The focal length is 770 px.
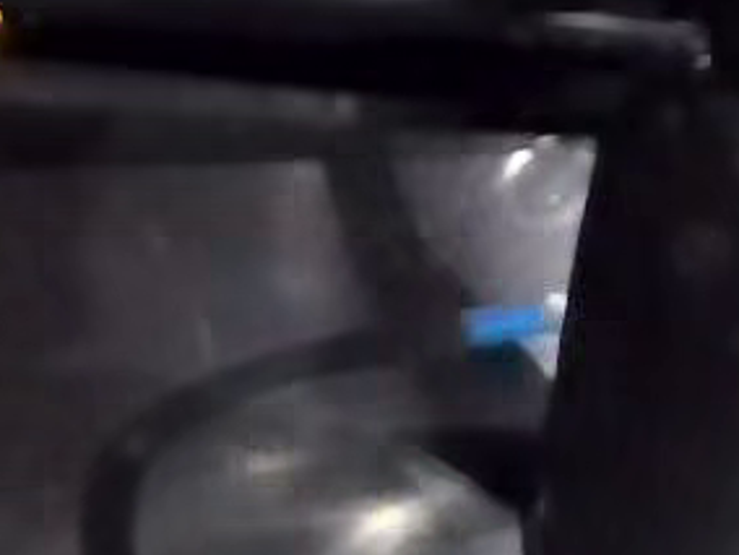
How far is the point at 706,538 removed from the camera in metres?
0.057

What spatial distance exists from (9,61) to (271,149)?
2.6 centimetres

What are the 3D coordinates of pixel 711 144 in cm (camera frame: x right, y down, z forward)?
(2.3, -0.9, 5.1)

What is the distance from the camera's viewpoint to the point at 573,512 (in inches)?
2.88

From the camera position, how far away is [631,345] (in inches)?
2.40

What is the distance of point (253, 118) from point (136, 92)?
0.011m

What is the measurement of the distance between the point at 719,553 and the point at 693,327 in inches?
0.67

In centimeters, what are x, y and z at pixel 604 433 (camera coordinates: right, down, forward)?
(2.0, 1.3, 6.6)

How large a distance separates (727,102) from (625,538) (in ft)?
0.119

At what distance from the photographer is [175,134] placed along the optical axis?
79mm

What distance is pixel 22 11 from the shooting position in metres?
0.063

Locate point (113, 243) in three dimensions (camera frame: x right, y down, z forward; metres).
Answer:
(-0.028, -0.004, 0.088)

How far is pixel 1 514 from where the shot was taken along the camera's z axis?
0.319ft

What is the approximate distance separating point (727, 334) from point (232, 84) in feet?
0.160

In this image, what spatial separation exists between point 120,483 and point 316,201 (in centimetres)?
4.2

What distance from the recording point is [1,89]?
0.072m

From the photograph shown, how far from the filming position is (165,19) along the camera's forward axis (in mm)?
61

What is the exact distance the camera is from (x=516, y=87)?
73 millimetres
